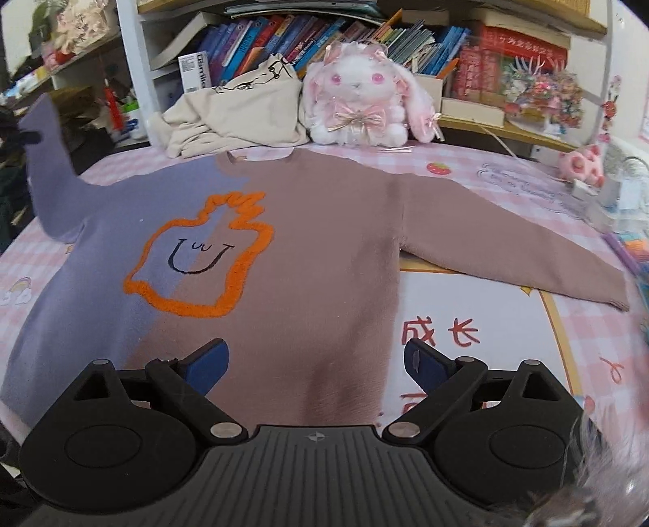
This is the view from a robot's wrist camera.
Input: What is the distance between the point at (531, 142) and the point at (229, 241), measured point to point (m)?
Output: 0.557 m or so.
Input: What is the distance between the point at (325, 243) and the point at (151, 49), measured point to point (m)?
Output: 0.600 m or so.
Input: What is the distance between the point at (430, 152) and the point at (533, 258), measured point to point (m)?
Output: 0.258 m or so.
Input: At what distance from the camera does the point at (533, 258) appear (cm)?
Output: 24.9 cm or so.
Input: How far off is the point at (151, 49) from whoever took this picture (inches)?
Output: Somewhere near 17.8 in.
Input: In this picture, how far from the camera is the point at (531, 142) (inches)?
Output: About 16.8 in.
